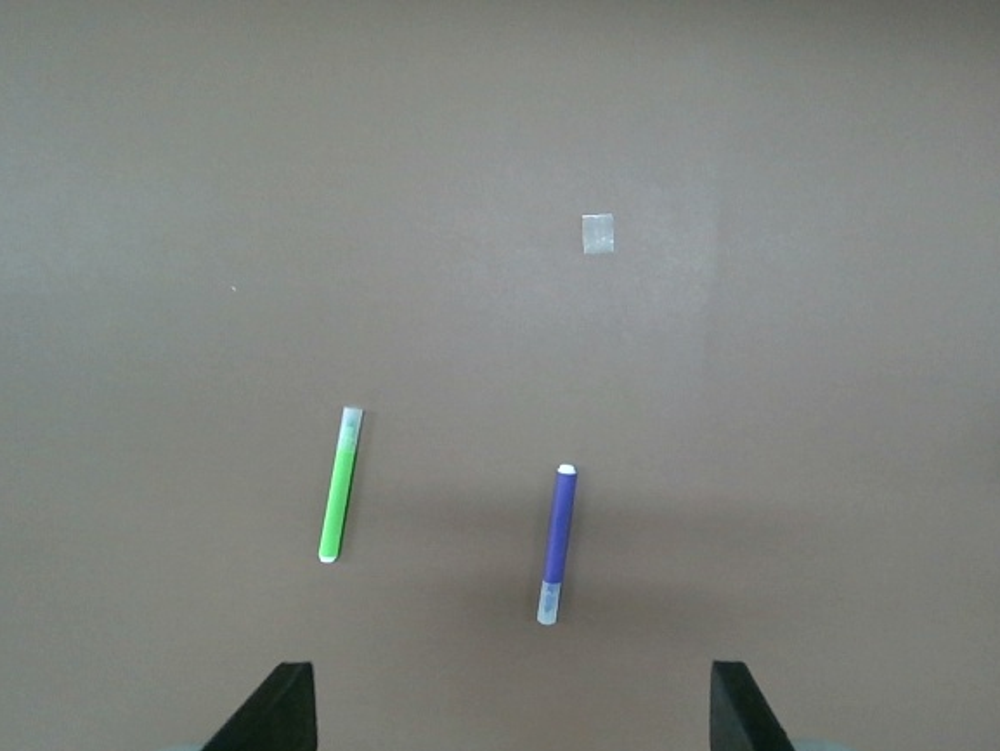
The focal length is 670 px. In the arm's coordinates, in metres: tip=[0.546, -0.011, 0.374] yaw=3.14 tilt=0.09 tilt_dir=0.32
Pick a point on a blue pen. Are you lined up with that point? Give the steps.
Blue pen: at (564, 481)
Where the gripper would land: (587, 444)
Error right in the image ≈ -0.019 m
Error up in the image ≈ -0.028 m
Image right, in the arm's axes = (cos(yaw), sin(yaw)) = (cos(3.14), sin(3.14)) = (-1.000, 0.002)
Image up, in the arm's axes = (-sin(yaw), cos(yaw)) = (-0.002, -1.000)
Move = error right × image right + error up × image up = -0.019 × (-1.000, 0.002) + (-0.028) × (-0.002, -1.000) = (0.019, 0.028) m
Goal = tip + move = (0.546, -0.011) + (0.019, 0.028) = (0.565, 0.017) m
Length of the move = √(0.019² + 0.028²) = 0.034 m
Lined up (within 0.02 m)? 0.034 ≥ 0.02, so no
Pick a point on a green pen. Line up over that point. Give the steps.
Green pen: at (352, 415)
Where the gripper would land: (587, 444)
Error right in the image ≈ -0.192 m
Error up in the image ≈ 0.026 m
Image right, in the arm's axes = (cos(yaw), sin(yaw)) = (cos(3.14), sin(3.14)) = (-1.000, 0.002)
Image up, in the arm's axes = (-sin(yaw), cos(yaw)) = (-0.002, -1.000)
Move = error right × image right + error up × image up = -0.192 × (-1.000, 0.002) + 0.026 × (-0.002, -1.000) = (0.192, -0.026) m
Goal = tip + move = (0.546, -0.011) + (0.192, -0.026) = (0.738, -0.037) m
Length of the move = √(0.192² + (-0.026)²) = 0.194 m
Lined up before moving (within 0.02 m)? 0.194 ≥ 0.02, so no
